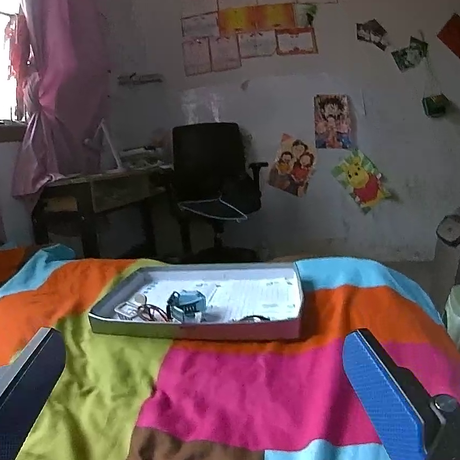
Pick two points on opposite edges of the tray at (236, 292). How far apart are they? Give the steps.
Real span ≈ 37.4 cm
Edges: (97, 301), (302, 301)
Apparent span = 302 - 97 = 205 px
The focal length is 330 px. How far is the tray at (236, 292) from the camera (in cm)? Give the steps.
Depth = focal length · real span / apparent span = 330 · 37.4 / 205 = 60.2 cm
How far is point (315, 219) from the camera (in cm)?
218.1
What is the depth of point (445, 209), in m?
1.841
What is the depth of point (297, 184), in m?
2.162
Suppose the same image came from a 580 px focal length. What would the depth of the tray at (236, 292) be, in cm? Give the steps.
Depth = focal length · real span / apparent span = 580 · 37.4 / 205 = 105.8 cm
